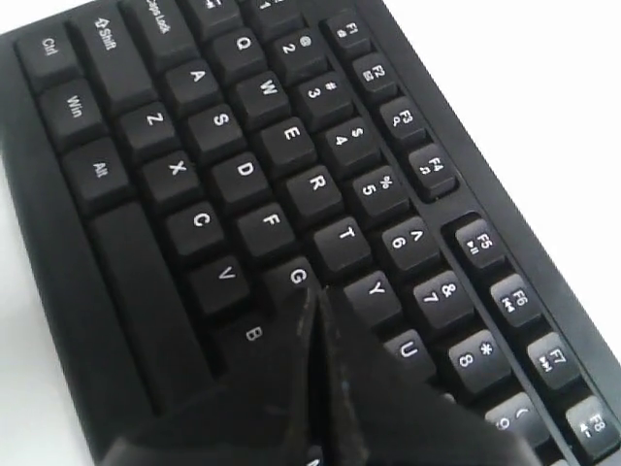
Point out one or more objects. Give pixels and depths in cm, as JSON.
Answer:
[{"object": "keyboard", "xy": [243, 175], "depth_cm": 15.0}]

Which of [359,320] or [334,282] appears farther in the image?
[334,282]

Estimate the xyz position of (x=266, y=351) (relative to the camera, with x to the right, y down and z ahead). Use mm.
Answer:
(-8, 24, 83)

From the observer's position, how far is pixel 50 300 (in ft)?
0.47

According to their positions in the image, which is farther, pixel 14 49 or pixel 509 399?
pixel 14 49

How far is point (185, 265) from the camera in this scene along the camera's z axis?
143mm

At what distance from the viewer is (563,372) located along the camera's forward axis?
135 mm

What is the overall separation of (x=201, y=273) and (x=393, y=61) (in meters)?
0.10

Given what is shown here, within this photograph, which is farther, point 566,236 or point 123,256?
point 566,236

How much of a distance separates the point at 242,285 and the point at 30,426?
74 mm

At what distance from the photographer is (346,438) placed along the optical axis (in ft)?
0.18

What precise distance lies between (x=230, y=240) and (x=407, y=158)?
0.202 ft

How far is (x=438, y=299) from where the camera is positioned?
0.14m

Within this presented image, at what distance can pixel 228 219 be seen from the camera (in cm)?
14.7

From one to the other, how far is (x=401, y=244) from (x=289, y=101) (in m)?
0.06

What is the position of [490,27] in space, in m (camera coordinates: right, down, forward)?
(0.075, -0.078, 0.201)

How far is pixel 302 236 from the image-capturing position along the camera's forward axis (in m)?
0.15

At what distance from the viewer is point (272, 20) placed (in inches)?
6.59
